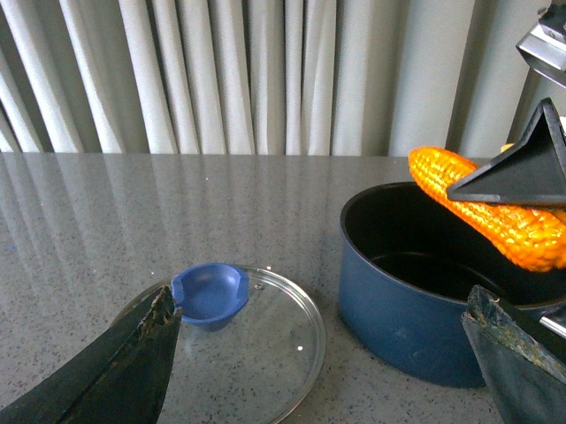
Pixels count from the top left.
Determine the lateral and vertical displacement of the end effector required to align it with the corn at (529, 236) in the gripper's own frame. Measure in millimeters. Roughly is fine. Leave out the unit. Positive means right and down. (+113, +25)
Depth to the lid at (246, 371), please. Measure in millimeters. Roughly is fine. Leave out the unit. 255
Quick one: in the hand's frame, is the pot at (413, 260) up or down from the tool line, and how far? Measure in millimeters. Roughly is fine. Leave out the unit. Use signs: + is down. +156
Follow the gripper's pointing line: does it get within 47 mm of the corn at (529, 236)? no
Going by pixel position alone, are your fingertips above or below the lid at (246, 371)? above
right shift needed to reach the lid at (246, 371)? no
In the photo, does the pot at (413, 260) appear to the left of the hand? no
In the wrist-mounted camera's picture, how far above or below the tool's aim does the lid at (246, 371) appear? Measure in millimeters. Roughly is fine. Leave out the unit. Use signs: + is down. +155
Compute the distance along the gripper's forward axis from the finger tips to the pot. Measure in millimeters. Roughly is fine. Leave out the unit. 222
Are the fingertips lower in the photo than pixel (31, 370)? no
